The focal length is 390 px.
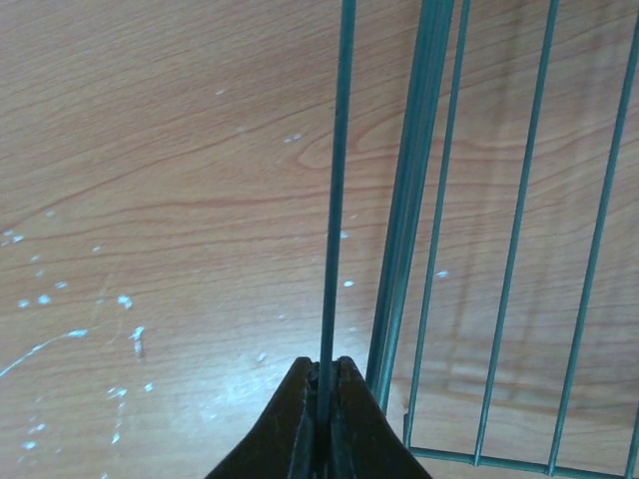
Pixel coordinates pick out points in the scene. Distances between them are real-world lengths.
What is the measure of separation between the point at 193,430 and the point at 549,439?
7.11 inches

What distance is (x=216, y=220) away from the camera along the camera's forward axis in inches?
7.22

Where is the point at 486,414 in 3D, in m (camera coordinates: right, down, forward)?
(0.078, 0.083, 0.181)

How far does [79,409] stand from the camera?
0.214 m

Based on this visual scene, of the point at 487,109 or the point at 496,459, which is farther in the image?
the point at 496,459

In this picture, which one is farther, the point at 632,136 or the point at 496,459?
the point at 496,459

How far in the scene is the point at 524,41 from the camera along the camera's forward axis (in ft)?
0.507

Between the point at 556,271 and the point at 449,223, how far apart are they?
0.171ft

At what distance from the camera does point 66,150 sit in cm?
18.5

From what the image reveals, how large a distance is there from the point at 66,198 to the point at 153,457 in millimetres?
147

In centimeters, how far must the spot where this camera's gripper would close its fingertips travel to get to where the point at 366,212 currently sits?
9.3

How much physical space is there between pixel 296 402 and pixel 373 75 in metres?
0.139

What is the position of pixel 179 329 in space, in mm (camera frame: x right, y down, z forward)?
(-71, 47, 197)

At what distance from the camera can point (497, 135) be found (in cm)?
16.3

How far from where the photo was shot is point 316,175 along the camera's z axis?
0.571ft

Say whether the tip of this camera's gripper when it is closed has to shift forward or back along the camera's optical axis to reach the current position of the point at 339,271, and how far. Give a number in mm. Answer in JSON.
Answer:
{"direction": "forward", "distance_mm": 86}

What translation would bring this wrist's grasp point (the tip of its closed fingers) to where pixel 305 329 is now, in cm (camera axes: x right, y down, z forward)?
(-0.8, 1.2, 9.4)

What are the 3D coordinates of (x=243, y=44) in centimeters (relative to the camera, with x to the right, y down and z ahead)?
(-3.3, -8.3, 16.6)

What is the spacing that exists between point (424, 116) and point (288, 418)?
13.6cm

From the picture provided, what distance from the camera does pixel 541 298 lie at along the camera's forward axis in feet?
0.571

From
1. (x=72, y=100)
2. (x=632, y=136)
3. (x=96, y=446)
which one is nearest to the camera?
(x=632, y=136)

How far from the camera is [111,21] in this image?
170 millimetres

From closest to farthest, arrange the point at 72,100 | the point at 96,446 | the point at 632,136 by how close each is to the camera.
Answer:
the point at 632,136
the point at 72,100
the point at 96,446

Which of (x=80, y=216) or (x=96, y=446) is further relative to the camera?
(x=96, y=446)

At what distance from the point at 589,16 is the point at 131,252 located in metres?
0.222

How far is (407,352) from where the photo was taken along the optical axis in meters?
0.186

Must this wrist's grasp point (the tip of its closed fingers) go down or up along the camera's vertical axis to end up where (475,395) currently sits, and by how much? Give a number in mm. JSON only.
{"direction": "down", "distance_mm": 44}
